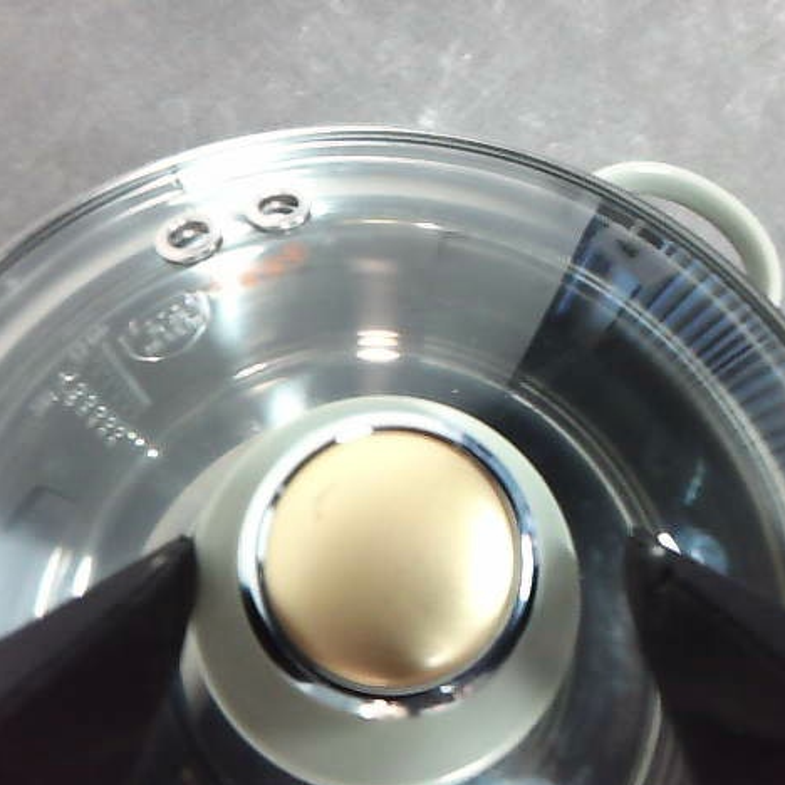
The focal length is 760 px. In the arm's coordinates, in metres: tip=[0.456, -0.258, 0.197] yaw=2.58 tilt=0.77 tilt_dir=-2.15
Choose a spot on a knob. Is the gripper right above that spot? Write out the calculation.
Knob: at (393, 562)
Spot straight below the gripper: (409, 557)
Offset right in the picture: about -0.003 m
Offset up in the picture: about -0.005 m
Picture right, in the arm's axes = (cos(yaw), sin(yaw)) = (cos(2.58), sin(2.58)) = (-0.846, 0.533)
Picture up, in the arm's axes = (-sin(yaw), cos(yaw)) = (-0.533, -0.846)
Move = offset right * picture right + offset up * picture up = -0.003 * (-0.846, 0.533) + (-0.005) * (-0.533, -0.846) = (0.005, 0.003) m
Target = tip + move = (0.456, -0.258) + (0.005, 0.003) = (0.461, -0.255) m
Distance to move = sqrt(0.005^2 + 0.003^2) = 0.006 m
Lined up (within 0.02 m)? 0.006 < 0.02, so yes
